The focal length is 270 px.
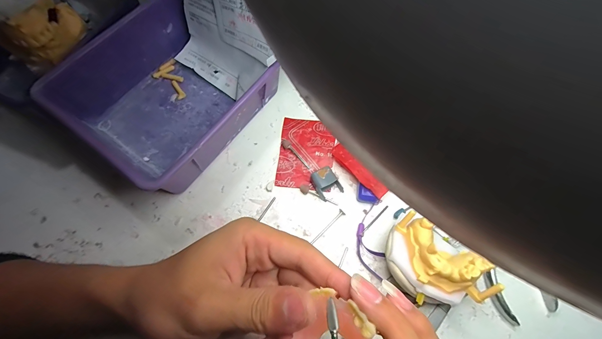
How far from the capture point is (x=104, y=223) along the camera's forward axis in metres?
0.272

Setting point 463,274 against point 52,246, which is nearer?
point 463,274

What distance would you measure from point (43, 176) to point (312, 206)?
11.27 inches

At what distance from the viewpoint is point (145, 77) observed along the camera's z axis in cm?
32.4

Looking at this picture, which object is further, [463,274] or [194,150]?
[194,150]

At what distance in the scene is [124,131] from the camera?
30.5cm

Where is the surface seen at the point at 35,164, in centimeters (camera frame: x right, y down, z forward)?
(-28.5, -0.5, 29.4)

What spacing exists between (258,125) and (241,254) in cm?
18.5

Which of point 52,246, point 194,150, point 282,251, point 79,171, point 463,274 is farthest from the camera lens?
point 79,171

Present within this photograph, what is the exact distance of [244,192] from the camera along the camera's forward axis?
283mm

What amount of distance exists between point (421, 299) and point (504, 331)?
10.3cm

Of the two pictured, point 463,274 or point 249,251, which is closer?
point 249,251

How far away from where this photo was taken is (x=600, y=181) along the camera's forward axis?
1.152ft

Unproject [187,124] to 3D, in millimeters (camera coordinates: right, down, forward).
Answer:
(-129, -51, 308)

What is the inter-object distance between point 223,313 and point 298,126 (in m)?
0.220

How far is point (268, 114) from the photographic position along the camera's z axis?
31.6 cm

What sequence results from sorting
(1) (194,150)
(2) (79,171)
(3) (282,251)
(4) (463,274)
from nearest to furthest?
(3) (282,251) → (4) (463,274) → (1) (194,150) → (2) (79,171)

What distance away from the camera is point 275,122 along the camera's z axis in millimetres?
315

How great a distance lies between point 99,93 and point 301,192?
0.792 feet

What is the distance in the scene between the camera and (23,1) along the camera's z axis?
239mm

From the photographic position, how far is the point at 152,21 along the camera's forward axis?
0.981 ft

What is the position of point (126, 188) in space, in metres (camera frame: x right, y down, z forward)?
(-0.180, 0.020, 0.282)

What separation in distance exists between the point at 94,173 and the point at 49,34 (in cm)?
14.1
